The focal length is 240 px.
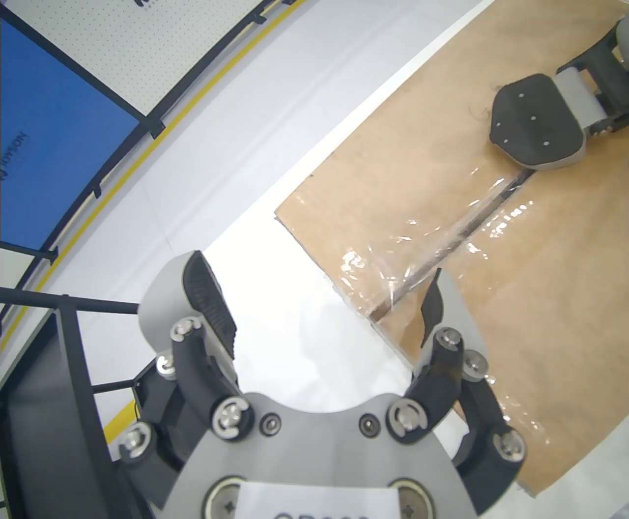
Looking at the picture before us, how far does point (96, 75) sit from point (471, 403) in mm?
2385

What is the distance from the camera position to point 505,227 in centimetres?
12.9

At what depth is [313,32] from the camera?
4.860 feet

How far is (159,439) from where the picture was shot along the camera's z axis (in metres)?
0.063

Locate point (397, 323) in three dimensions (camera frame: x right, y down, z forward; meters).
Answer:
(0.044, 0.037, 0.135)

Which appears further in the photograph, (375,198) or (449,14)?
(449,14)

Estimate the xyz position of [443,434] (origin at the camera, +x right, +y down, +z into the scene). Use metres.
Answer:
(0.134, 0.191, 0.245)

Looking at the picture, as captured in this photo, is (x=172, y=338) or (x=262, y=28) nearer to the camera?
(x=172, y=338)

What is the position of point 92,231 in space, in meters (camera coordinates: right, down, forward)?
(-1.861, -0.228, 1.813)

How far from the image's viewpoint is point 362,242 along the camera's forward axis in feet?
0.519

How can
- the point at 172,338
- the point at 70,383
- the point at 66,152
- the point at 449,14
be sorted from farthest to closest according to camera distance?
the point at 66,152 → the point at 449,14 → the point at 70,383 → the point at 172,338

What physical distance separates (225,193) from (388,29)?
4.422 ft

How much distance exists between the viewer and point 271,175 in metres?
1.300

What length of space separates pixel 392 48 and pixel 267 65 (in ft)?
2.788

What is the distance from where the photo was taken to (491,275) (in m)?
0.127

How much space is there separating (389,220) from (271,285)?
0.255m

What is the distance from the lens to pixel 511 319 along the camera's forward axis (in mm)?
119

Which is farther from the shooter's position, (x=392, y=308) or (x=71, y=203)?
(x=71, y=203)

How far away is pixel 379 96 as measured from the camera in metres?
0.389

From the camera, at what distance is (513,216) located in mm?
129

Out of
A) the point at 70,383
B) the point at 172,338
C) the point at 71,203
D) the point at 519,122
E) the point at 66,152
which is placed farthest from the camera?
the point at 71,203

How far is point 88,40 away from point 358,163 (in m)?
2.204

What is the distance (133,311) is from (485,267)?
63.7cm
